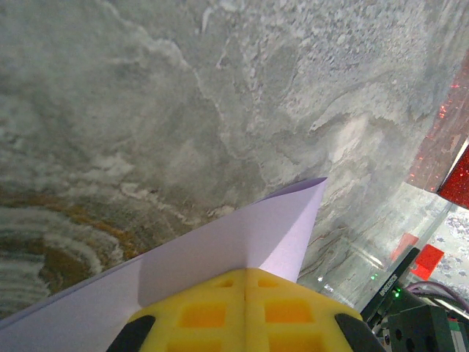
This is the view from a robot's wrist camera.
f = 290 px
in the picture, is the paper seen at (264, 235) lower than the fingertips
No.
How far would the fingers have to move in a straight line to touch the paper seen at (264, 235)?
That's about 1.8 centimetres.
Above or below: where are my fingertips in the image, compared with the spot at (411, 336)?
In the image, the fingertips are above the spot at (411, 336).
